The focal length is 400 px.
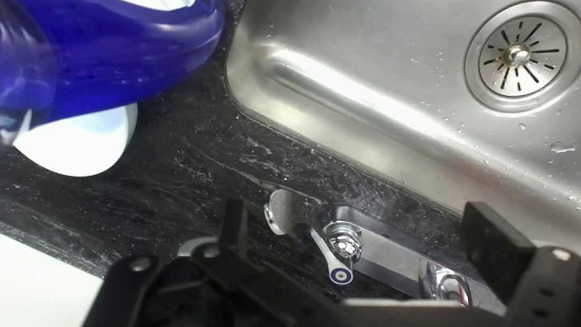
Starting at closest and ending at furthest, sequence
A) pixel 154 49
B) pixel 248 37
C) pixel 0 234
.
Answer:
1. pixel 154 49
2. pixel 0 234
3. pixel 248 37

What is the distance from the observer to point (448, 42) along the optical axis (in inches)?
16.43

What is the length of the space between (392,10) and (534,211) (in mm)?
279

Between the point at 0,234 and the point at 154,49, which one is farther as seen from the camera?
the point at 0,234

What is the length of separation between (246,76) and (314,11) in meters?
0.108

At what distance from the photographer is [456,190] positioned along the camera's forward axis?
43.9 centimetres

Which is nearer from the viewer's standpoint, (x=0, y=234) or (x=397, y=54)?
(x=0, y=234)

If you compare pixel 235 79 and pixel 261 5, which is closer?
pixel 235 79

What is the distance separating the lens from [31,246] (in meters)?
0.299

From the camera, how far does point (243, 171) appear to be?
0.357m

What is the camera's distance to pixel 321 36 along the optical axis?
1.393ft

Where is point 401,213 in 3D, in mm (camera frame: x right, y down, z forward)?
(98, 44, 353)

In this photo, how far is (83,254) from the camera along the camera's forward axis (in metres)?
0.303

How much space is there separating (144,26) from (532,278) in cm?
17.1

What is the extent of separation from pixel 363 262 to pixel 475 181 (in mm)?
193

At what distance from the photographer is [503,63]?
16.59 inches

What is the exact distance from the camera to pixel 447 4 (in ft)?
1.319

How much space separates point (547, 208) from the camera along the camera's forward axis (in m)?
0.461

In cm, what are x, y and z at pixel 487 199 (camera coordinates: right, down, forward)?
(22.2, 4.1, 45.3)

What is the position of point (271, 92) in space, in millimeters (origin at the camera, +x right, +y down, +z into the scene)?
(-19, -71, 395)

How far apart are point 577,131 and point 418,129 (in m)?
0.170

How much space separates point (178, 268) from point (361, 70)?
0.363m

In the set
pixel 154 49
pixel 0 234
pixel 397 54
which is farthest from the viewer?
pixel 397 54
